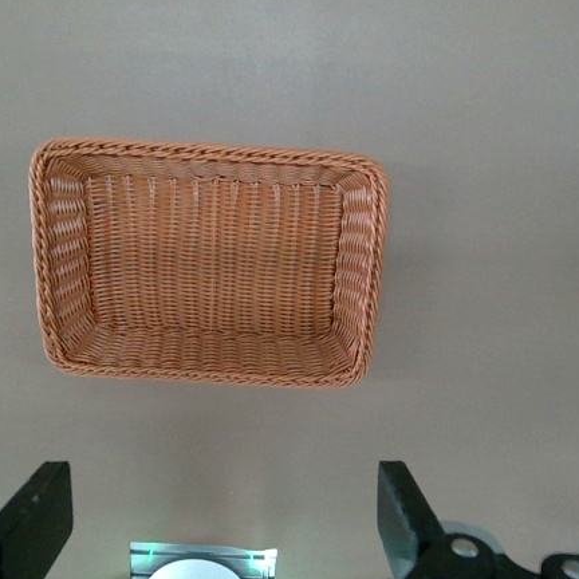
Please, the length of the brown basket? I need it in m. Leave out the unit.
0.335

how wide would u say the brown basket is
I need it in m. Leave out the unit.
0.235

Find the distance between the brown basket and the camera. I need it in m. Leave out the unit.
0.561

